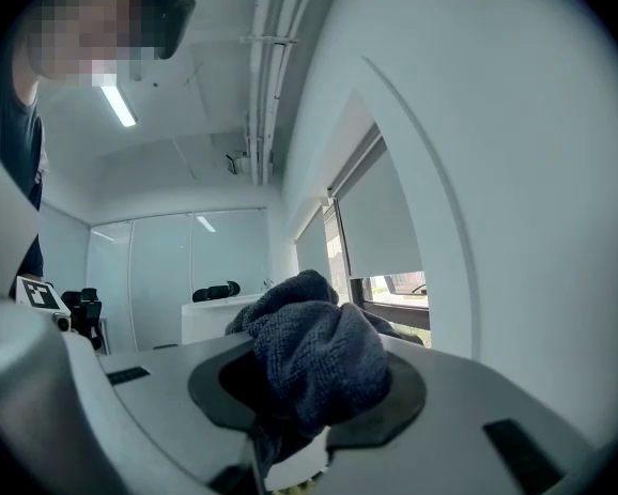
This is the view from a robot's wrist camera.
spatial distance the surface at <221, 158> to the surface at <397, 267> (m) ... 3.07
distance from camera to the surface at <431, 298> (m) ... 0.28
the surface at <221, 158> camera range (m) ... 2.43
depth reading for the surface at <272, 217> (m) ... 2.52
depth at the surface at <202, 223> (m) ... 2.25
